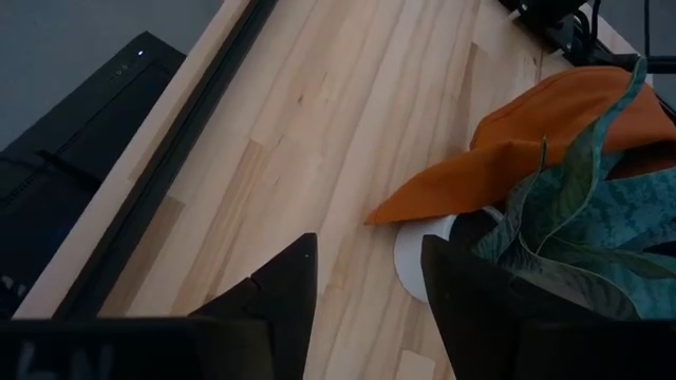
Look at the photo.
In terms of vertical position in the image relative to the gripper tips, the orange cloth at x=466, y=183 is further up.
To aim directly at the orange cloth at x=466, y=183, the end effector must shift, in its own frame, down.
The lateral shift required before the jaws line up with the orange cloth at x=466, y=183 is 91 millimetres to the right.
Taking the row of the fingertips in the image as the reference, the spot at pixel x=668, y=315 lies below it.
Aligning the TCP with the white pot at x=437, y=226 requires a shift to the right.
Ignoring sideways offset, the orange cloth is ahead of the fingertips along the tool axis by 166 millimetres.
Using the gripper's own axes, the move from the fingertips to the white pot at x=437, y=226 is 73 millimetres to the right, 71 millimetres down and 170 millimetres forward.
